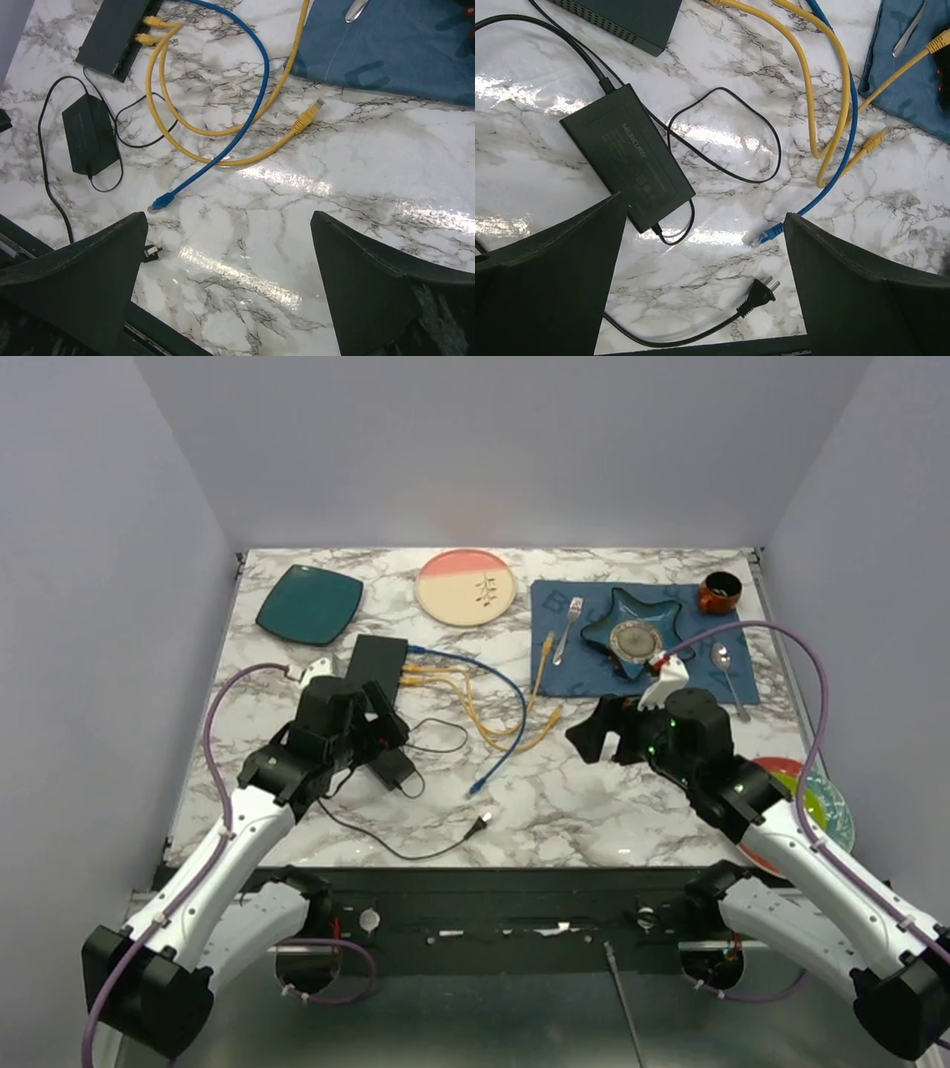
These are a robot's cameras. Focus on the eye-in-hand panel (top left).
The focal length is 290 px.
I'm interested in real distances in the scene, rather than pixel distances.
The direct distance between the spot at pixel [427, 18] and the spot at pixel [388, 195] works out to 17.5 cm.
The distance from the spot at pixel [372, 33] to the spot at pixel [190, 20] is 25.1 cm.
Of the spot at pixel [427, 18] and the spot at pixel [57, 292], the more remote from the camera is the spot at pixel [427, 18].
